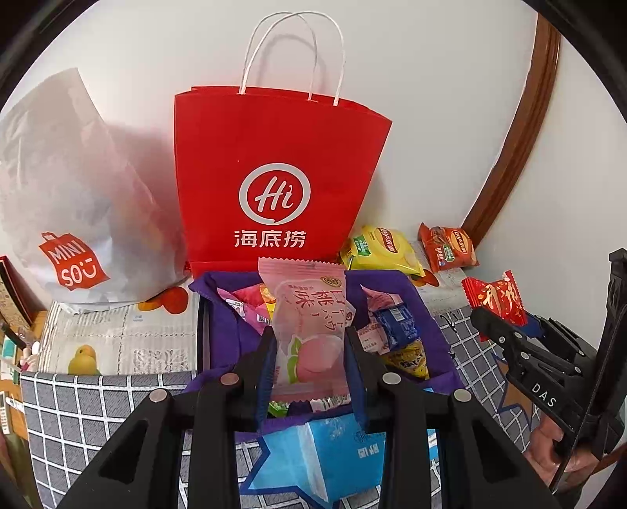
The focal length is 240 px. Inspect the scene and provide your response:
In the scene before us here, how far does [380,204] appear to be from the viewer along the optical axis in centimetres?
46.1

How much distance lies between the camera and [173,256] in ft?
1.009

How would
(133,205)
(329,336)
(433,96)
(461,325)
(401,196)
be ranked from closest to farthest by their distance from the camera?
(329,336) < (133,205) < (433,96) < (461,325) < (401,196)

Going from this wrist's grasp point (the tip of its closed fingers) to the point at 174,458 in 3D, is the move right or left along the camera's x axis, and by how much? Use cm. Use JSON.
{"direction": "left", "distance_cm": 4.0}

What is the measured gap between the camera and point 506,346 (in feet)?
0.397

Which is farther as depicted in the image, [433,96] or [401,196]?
[401,196]

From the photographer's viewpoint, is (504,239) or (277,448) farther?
(504,239)

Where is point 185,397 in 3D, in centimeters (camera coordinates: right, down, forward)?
(-4.4, 4.4, 6.9)

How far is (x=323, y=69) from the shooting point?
24.6cm

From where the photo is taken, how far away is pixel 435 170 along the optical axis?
0.429 metres

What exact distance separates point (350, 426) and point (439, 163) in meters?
0.498

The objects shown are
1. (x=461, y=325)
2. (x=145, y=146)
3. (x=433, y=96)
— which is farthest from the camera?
(x=461, y=325)

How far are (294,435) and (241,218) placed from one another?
26.0 cm

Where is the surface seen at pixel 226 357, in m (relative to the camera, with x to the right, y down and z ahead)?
(-0.098, 0.102, 0.265)

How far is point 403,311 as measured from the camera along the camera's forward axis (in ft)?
0.988

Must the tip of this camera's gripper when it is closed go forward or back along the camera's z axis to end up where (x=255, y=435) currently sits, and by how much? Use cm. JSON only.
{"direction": "forward", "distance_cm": 7.0}

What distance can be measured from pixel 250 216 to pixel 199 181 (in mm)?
77

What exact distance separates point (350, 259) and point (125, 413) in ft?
1.309

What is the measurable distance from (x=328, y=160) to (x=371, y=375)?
0.760 ft

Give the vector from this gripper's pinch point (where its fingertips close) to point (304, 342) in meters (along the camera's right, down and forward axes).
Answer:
(-0.002, -0.003, -0.027)

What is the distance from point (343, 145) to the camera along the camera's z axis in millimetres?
234

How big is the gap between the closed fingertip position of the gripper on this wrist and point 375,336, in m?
0.196

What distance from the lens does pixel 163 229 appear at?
27.9cm

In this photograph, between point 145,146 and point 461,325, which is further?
point 461,325

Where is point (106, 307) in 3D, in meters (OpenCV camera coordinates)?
(-0.299, 0.052, 0.260)

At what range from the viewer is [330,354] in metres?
0.106

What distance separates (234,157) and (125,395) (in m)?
0.294
